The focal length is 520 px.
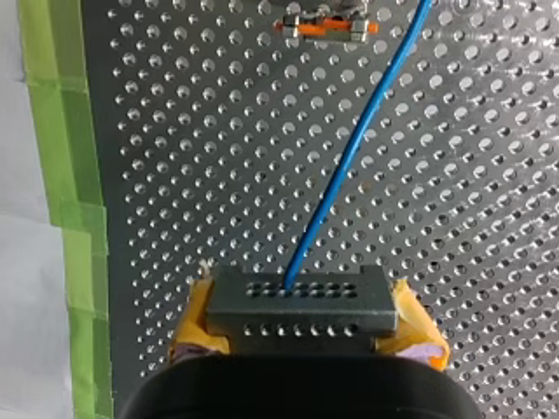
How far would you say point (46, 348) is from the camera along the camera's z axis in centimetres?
52.1

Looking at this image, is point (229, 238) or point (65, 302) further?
point (65, 302)

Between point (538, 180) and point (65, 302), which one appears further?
point (65, 302)

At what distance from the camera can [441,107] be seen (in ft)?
1.192

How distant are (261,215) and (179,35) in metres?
0.145

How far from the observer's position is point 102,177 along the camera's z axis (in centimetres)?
43.3

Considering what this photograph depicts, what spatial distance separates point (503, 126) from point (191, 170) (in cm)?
23.2

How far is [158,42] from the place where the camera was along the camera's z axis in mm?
384

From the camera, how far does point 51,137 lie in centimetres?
42.8

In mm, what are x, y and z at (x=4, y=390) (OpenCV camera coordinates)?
(-290, 191, 560)

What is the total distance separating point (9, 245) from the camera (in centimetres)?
48.0

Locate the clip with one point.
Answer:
[324,28]

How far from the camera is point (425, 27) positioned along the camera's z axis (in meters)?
0.346

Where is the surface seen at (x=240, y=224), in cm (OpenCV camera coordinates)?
(-3.2, 1.2, 42.6)

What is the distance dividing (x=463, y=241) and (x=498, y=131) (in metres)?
0.086

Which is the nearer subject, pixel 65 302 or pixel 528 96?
pixel 528 96

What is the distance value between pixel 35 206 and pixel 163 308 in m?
0.139

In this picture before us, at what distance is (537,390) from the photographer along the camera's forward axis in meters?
0.434
